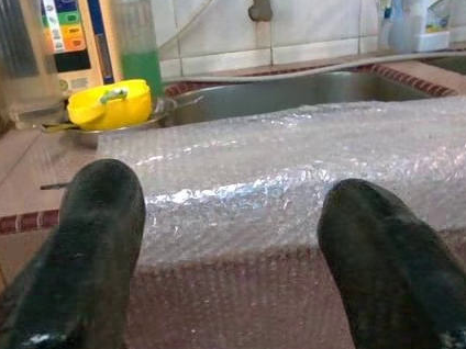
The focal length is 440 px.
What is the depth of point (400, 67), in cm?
80.5
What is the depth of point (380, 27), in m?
0.85
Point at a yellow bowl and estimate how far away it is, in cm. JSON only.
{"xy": [118, 105], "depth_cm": 55.1}
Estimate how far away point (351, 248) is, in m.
0.09
